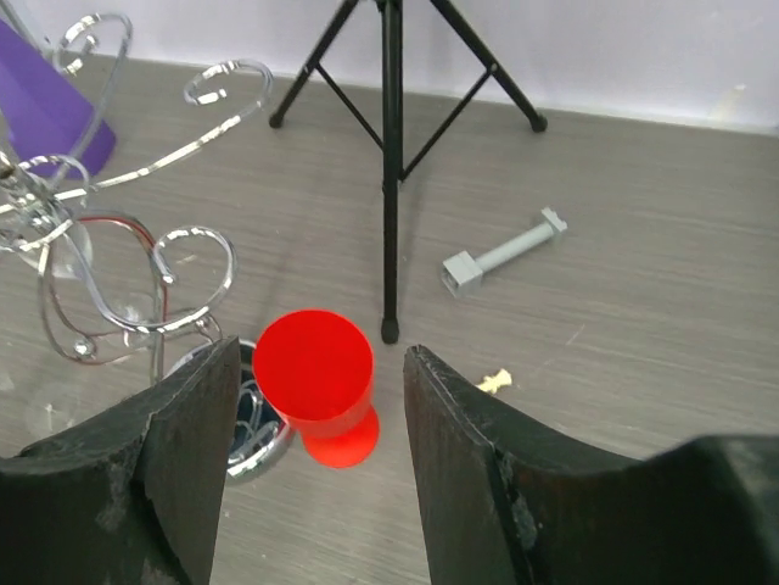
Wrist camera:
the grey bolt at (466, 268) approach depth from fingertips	28.0 cm
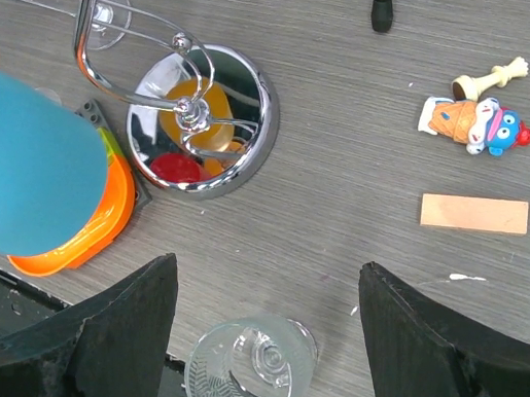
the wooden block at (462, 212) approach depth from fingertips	13.5 cm
